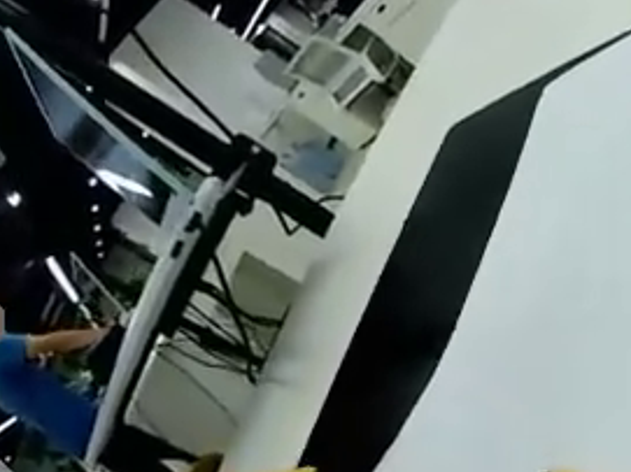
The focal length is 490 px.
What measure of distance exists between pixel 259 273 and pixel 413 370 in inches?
68.61

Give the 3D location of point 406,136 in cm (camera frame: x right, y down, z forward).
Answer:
(8.9, -10.1, 48.1)

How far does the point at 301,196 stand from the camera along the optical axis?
0.610 m

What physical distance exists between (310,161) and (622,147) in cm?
380.2

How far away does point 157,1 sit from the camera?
15.020ft

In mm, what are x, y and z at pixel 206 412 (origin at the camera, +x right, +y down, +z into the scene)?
(-390, 584, 1570)

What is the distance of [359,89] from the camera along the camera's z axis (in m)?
3.139

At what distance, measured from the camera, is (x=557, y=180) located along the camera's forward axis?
0.688 ft

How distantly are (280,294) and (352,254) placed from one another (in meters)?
1.568

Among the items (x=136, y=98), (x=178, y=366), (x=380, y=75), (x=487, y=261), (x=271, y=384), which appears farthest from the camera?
(x=380, y=75)

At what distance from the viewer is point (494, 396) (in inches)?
6.60

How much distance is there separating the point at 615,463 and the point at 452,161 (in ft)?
0.859

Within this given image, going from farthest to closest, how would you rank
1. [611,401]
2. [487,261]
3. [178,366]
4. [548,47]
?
1. [178,366]
2. [548,47]
3. [487,261]
4. [611,401]

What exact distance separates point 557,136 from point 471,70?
0.223 metres

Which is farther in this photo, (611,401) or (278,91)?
(278,91)

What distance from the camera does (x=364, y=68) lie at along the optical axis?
3.028m

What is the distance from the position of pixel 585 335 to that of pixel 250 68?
4553mm

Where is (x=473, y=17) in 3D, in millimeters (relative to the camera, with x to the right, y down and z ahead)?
(185, -278, 551)

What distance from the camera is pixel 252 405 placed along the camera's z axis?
1.429ft

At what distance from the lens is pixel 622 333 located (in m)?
0.129

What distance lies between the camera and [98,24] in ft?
12.884

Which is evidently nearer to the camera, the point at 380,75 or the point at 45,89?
the point at 45,89

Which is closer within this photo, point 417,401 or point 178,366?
point 417,401
